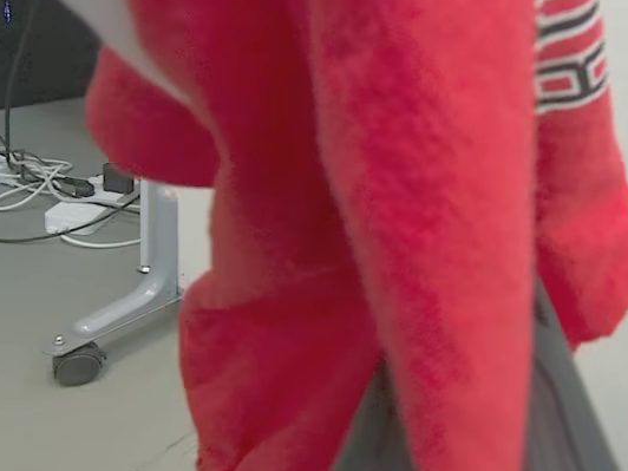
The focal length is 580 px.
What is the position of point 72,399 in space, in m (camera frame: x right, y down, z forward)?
(-0.318, 0.223, 0.914)

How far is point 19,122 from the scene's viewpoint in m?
1.892

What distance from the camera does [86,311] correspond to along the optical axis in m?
1.101

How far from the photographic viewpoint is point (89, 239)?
4.332 ft

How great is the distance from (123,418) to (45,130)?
1.224 m

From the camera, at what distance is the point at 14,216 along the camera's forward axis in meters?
1.370

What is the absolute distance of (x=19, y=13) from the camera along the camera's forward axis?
5.985 feet

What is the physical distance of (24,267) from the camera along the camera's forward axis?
121.1cm

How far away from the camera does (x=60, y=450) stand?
835mm

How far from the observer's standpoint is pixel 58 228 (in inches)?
52.16

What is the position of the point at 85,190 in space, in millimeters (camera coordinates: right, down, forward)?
(-493, -103, 1469)

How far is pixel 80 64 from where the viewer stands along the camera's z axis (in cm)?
209.1

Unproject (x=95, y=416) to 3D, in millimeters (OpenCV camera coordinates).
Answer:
(-282, 241, 889)
